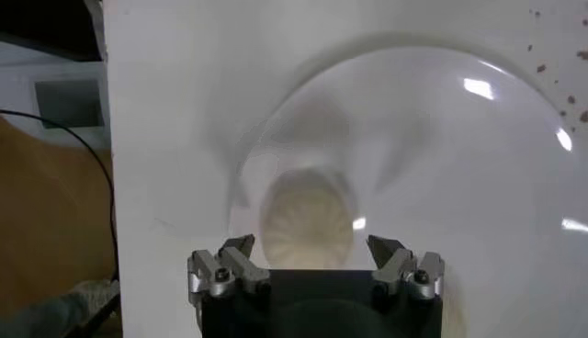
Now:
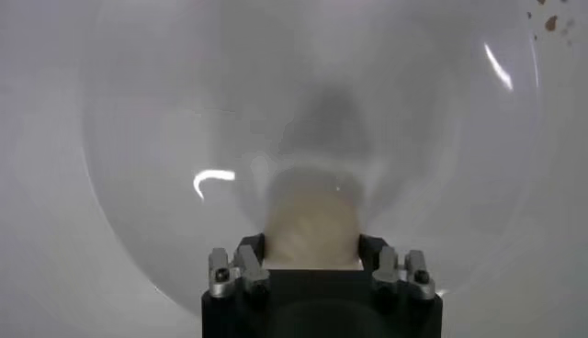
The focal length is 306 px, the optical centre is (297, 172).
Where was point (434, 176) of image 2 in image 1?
[510, 252]
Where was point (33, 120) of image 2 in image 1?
[184, 242]
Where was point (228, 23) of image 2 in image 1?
[329, 154]
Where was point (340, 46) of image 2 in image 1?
[417, 158]
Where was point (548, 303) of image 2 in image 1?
out of view
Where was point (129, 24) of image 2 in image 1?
[261, 168]
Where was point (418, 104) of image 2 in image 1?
[486, 194]
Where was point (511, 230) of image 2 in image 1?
out of view
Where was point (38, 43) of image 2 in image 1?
[188, 185]
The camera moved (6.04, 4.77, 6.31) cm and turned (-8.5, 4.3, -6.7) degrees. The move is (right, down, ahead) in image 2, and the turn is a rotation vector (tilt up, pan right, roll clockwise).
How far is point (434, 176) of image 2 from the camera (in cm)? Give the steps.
Same point in image 1: (510, 252)
Lens distortion: small
Corrected for the turn = (510, 252) rotated by (8.5, -4.3, 6.7) degrees = (464, 224)
Disparity in y = 224 - 176 = 48 px
Pixels from centre = 224 - 172 = 52 px
Depth = (focal length * move down - pixels from centre * move ahead) / disparity = (306 * 4.77 - 52 * 6.31) / 48 = (1459.62 - 328.12) / 48 = 1131.5 / 48 = 23.6 cm
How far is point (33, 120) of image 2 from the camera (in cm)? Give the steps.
Same point in image 1: (184, 242)
Lens distortion: small
Corrected for the turn = (184, 242) rotated by (8.5, -4.3, 6.7) degrees = (155, 182)
Disparity in x = 155 - 33 = 122 px
Pixels from centre = 155 - 297 = -142 px
Depth = (focal length * move right - pixels from centre * move ahead) / disparity = (306 * 6.04 - (-142) * 6.31) / 122 = (1848.24 - (-896.02)) / 122 = 2744.26 / 122 = 22.5 cm
